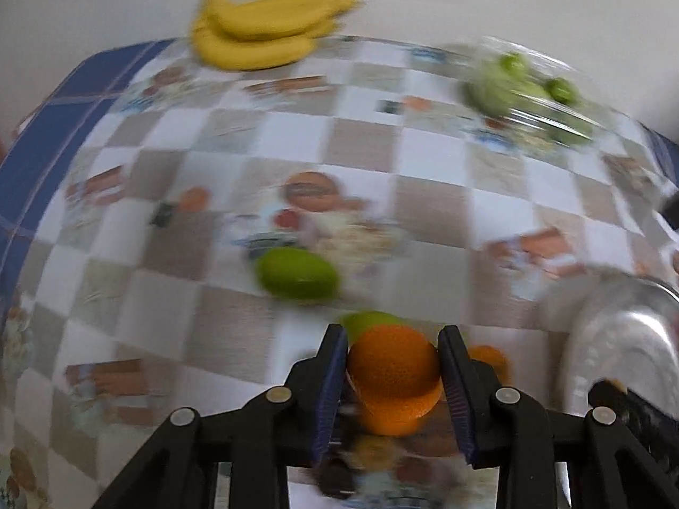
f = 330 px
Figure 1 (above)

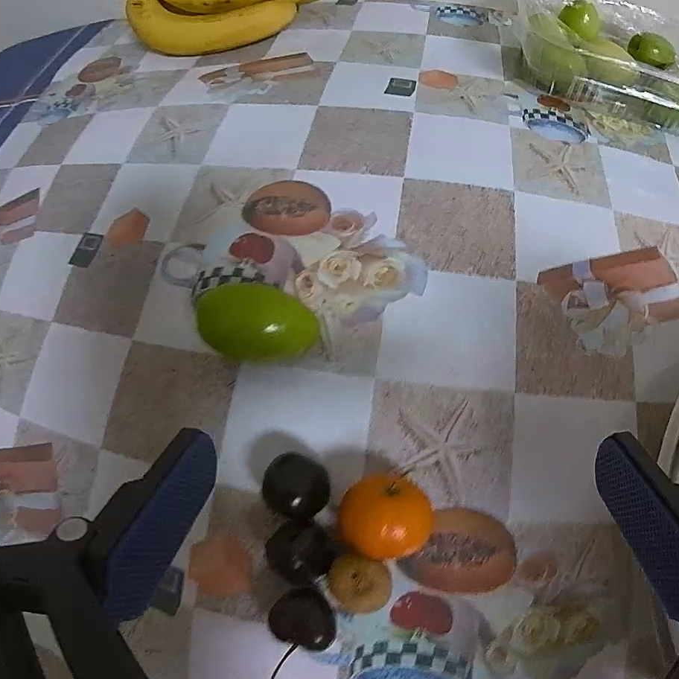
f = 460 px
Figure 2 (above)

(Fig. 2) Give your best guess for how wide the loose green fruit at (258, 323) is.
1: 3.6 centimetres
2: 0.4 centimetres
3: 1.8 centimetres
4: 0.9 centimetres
1
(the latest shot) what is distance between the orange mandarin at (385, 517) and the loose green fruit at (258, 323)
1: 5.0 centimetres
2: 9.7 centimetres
2
